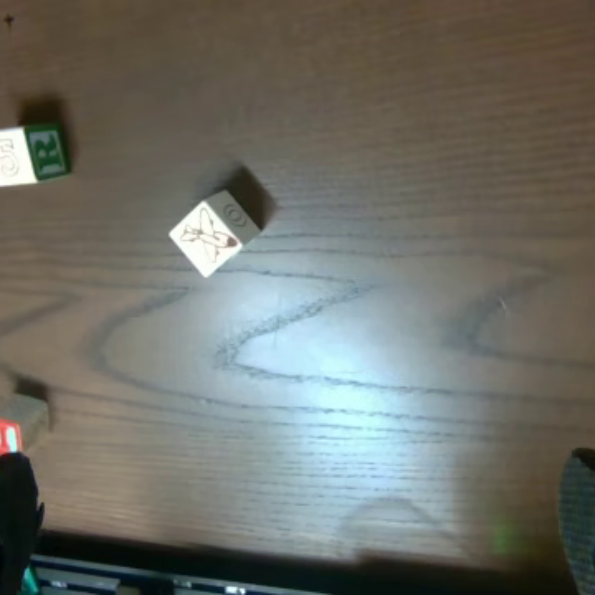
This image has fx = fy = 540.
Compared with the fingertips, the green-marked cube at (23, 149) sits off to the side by 142 millimeters to the left.
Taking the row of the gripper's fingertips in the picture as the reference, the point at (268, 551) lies below it.
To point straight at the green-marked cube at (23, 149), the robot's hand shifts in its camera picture up.
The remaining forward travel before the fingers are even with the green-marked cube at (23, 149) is 217 millimeters.
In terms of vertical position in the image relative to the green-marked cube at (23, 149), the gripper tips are further down.
